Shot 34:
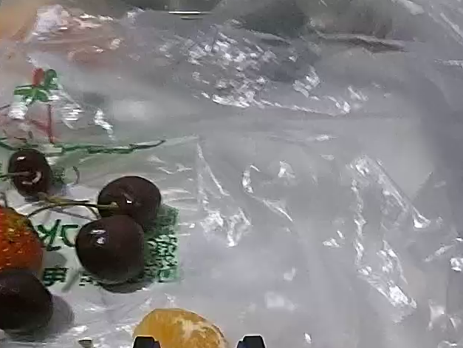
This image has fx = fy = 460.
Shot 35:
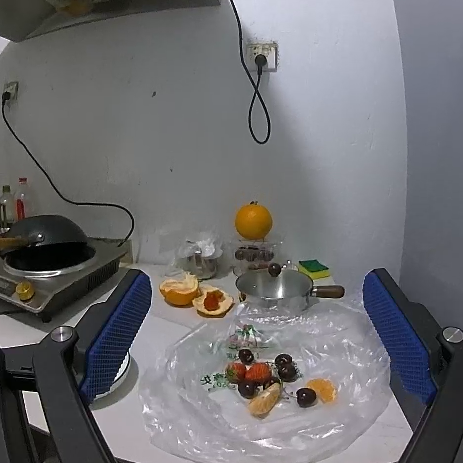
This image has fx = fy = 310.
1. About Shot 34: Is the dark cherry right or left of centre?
left
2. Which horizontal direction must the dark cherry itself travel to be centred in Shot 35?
left
